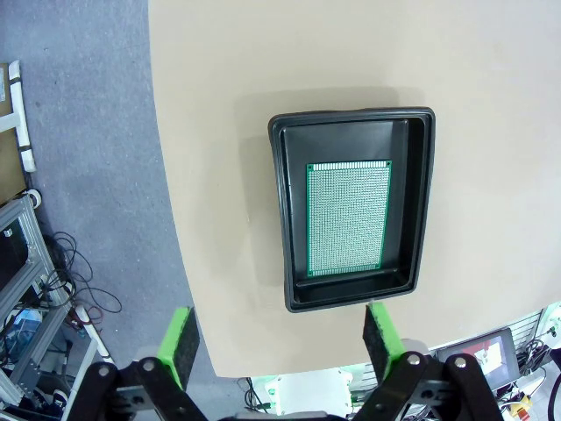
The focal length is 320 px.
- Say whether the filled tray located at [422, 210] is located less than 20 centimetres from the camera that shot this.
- no
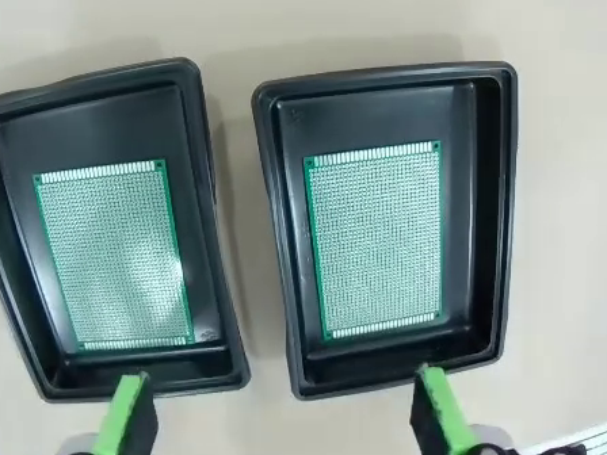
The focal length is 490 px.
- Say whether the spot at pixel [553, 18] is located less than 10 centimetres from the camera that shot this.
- no
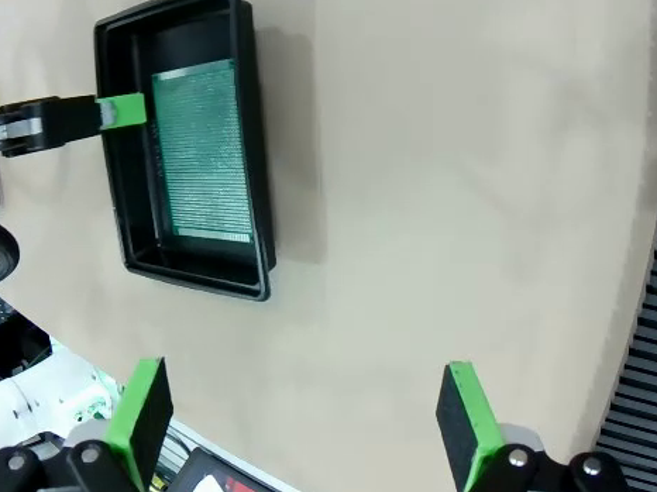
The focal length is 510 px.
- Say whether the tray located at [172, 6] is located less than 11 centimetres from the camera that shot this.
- no
